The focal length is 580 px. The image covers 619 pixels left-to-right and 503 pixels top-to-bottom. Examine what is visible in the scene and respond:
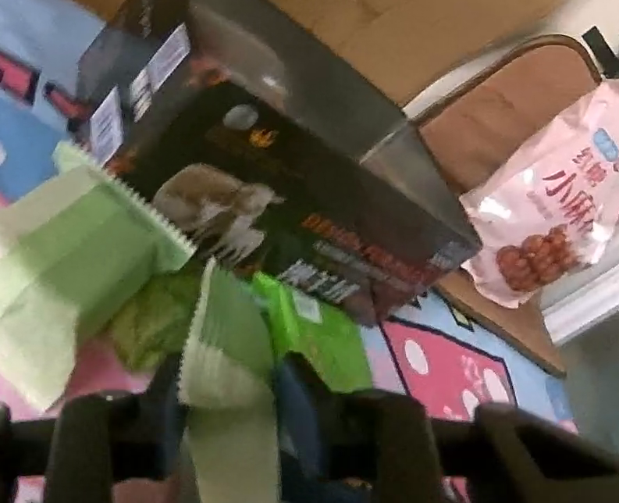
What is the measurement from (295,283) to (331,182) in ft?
0.228

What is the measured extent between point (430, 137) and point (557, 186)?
0.406ft

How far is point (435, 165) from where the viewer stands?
13.89 inches

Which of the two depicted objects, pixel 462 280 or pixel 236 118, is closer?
pixel 236 118

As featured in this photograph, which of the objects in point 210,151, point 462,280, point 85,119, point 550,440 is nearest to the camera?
point 550,440

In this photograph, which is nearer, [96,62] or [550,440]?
[550,440]

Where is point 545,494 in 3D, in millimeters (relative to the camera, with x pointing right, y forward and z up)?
(32, 67, -32)

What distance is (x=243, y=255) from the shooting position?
0.255 meters

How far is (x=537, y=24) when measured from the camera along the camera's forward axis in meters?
0.447

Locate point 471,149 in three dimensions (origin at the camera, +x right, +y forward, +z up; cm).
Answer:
(15.3, 52.6, 9.4)

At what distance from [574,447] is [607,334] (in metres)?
0.726

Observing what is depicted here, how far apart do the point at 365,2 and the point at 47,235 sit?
1.046 feet

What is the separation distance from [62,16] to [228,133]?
0.160 meters

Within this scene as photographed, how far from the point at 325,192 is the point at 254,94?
60 millimetres

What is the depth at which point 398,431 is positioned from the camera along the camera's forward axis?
8.8 centimetres

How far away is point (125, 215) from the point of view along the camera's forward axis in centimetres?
19.4

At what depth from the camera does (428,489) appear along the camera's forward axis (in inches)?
2.80

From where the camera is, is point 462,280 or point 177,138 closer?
point 177,138

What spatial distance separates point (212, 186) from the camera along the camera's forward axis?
0.711 feet

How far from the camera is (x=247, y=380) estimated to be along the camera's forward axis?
14.2 cm

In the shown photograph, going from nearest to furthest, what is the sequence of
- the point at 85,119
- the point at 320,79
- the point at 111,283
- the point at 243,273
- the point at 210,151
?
1. the point at 111,283
2. the point at 210,151
3. the point at 85,119
4. the point at 243,273
5. the point at 320,79

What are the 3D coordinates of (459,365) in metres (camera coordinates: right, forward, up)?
(0.113, 0.421, -0.085)

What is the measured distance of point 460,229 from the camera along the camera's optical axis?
29.7cm
